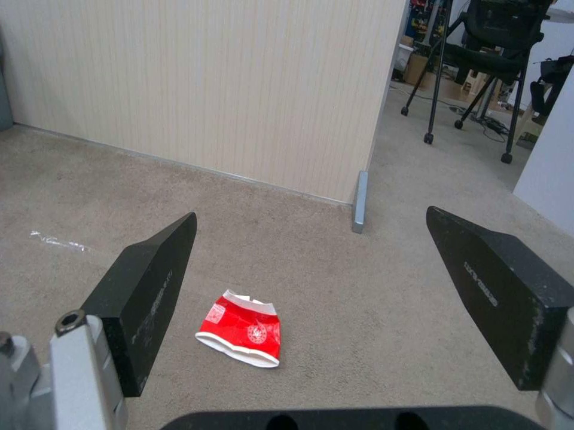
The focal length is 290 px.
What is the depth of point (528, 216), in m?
1.301
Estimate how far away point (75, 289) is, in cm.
60.1
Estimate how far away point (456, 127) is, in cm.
223.9
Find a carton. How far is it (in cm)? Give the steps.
Position in the image: (242, 329)
Edges: (206, 314), (280, 341)
Size in pixels = sqrt((280 - 206)**2 + (341 - 314)**2) = 79 px
Real size ~ 15.6 cm
Distance from the camera = focal length * real size / size in pixels = 290 * 15.6 / 79 = 57.3 cm
